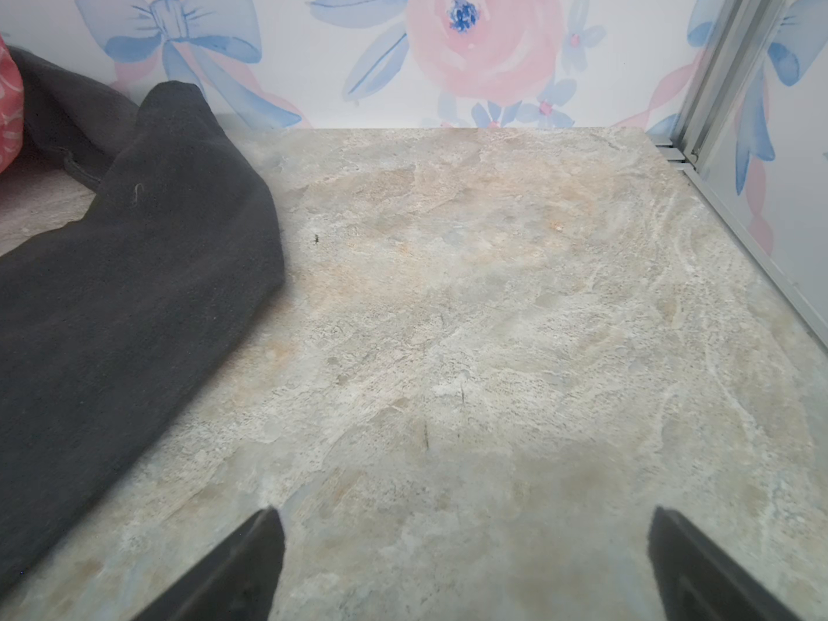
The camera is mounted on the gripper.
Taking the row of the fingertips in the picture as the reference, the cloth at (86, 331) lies above it.
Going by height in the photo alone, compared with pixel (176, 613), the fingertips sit higher.
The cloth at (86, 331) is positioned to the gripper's left.
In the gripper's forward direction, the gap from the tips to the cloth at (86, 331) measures 0.122m.
